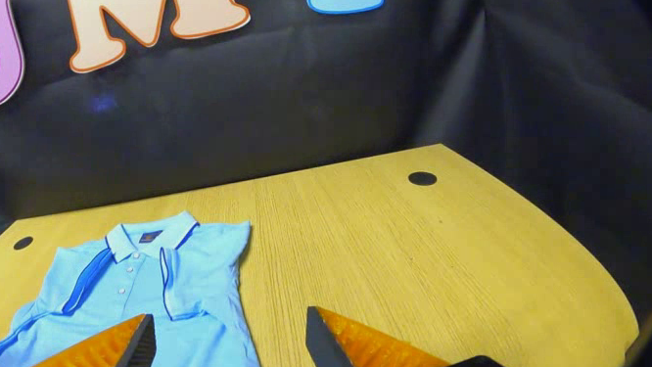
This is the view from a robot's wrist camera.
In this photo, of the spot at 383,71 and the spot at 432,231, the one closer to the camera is the spot at 432,231.
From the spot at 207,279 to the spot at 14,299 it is 13.1 in.
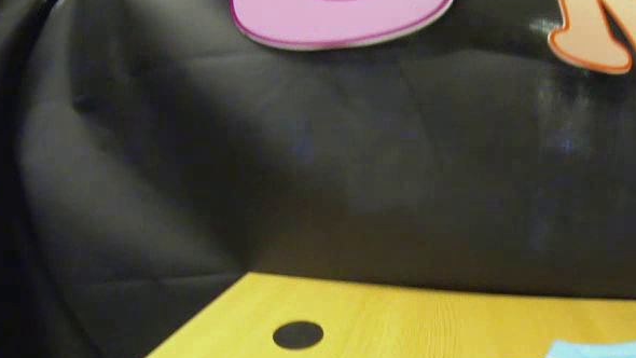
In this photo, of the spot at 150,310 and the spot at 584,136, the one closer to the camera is the spot at 584,136.
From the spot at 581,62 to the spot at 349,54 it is 9.8 in.
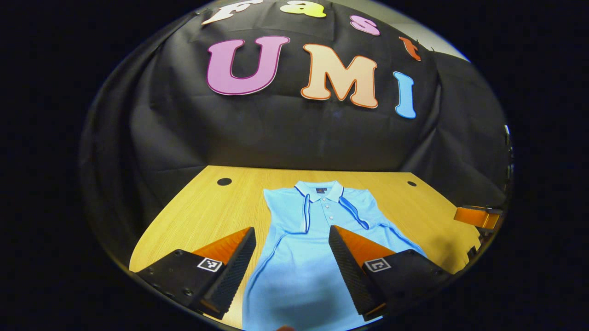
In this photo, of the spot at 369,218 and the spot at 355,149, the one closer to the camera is the spot at 369,218.
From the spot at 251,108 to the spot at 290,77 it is 7.3 in.
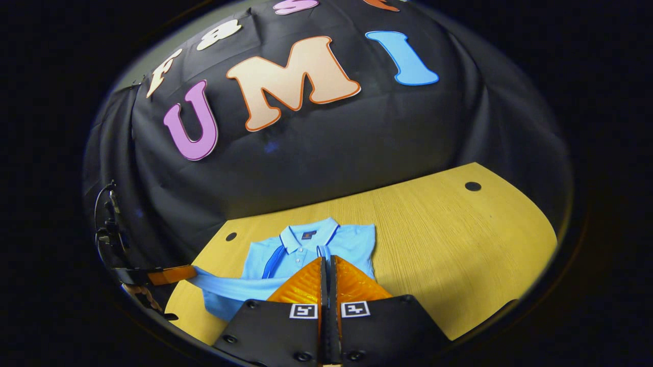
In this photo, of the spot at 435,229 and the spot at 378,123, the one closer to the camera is the spot at 435,229.
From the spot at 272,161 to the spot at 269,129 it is 4.4 in.
